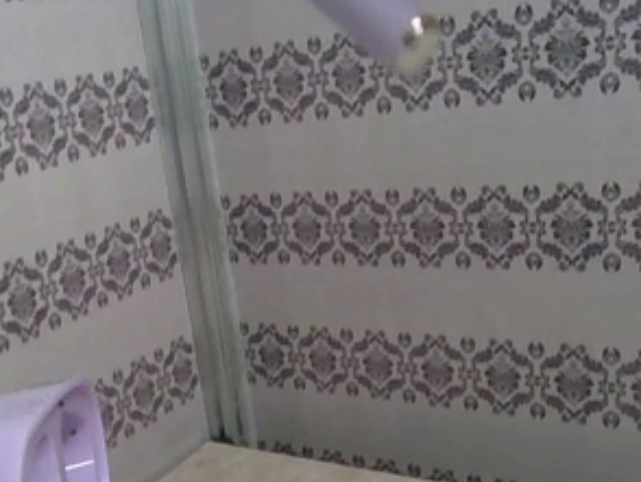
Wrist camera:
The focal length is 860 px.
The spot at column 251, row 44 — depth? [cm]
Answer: approx. 79.8 centimetres
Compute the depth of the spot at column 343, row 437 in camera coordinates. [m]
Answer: approx. 0.857 metres
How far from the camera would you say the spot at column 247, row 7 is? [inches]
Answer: approx. 31.1 inches
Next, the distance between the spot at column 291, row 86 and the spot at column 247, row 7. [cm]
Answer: approx. 8.0 centimetres
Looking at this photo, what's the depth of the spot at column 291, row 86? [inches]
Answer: approx. 31.1 inches
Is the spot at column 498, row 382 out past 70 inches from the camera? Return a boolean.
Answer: false
